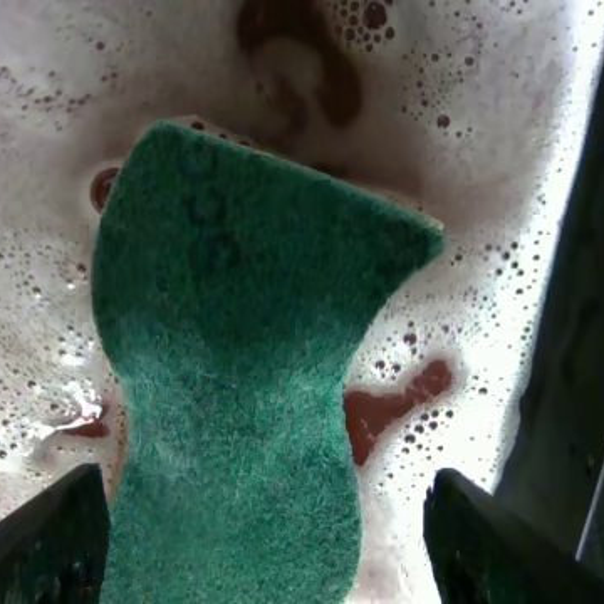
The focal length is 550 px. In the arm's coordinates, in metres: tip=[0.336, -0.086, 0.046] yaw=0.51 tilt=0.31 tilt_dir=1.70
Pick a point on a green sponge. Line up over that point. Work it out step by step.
Green sponge: at (254, 262)
Where the gripper would land: (249, 437)
Error right in the picture ≈ 0.001 m
Error up in the picture ≈ 0.040 m
Picture right, in the arm's axes = (cos(yaw), sin(yaw)) = (cos(0.51), sin(0.51)) = (0.873, 0.488)
Picture up, in the arm's axes = (-sin(yaw), cos(yaw)) = (-0.488, 0.873)
Move = error right × picture right + error up × picture up = 0.001 × (0.873, 0.488) + 0.040 × (-0.488, 0.873) = (-0.019, 0.035) m
New position = tip + move = (0.336, -0.086) + (-0.019, 0.035) = (0.317, -0.051) m
Distance to move = √((-0.019)² + 0.035²) = 0.040 m
Lined up before moving (within 0.02 m)? 0.040 ≥ 0.02, so no
